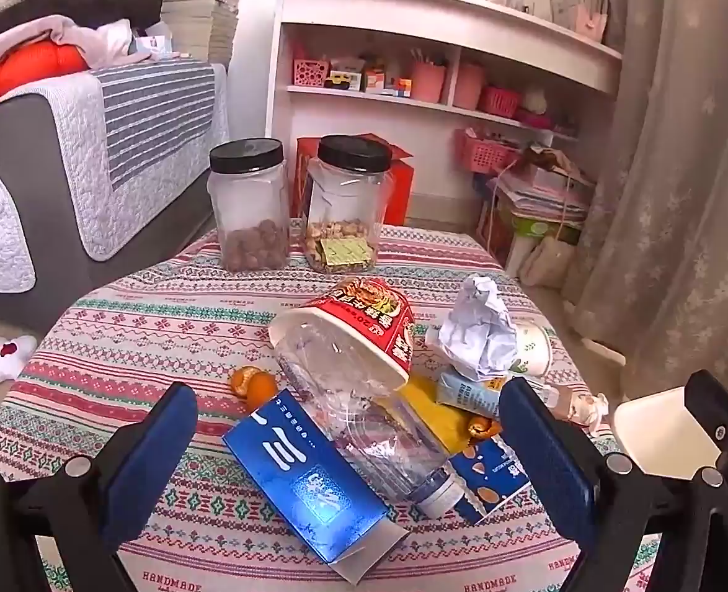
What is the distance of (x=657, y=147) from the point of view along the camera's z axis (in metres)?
0.596

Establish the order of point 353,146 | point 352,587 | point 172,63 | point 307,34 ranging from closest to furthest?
point 352,587 < point 353,146 < point 172,63 < point 307,34

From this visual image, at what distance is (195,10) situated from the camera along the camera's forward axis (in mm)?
729

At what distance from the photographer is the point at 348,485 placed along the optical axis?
8.45 inches

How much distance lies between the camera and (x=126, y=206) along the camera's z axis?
1.937 feet

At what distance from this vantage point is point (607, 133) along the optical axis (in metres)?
0.896

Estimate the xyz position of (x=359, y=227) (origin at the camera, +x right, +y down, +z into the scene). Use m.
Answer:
(-0.005, -0.088, 0.483)

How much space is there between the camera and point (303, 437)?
22.3 cm

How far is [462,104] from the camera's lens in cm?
104.8

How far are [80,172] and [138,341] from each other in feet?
1.012

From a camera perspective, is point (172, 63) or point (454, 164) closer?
point (172, 63)

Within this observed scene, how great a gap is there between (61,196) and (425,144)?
1144 mm

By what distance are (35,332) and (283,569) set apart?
76.7cm

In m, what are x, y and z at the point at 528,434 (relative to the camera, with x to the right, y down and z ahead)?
(0.044, 0.037, 0.091)

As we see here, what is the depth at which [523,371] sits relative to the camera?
34.9 cm

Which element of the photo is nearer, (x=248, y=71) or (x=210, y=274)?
(x=210, y=274)

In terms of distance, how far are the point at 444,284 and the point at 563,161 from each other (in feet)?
2.363

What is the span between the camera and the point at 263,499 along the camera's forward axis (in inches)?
9.50

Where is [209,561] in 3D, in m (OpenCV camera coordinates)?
(-0.098, 0.177, 0.191)

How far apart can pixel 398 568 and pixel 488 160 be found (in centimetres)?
116.6

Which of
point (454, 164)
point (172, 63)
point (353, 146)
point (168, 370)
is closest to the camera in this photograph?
point (168, 370)

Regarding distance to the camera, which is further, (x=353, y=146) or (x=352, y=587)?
(x=353, y=146)

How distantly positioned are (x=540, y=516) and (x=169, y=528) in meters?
0.279
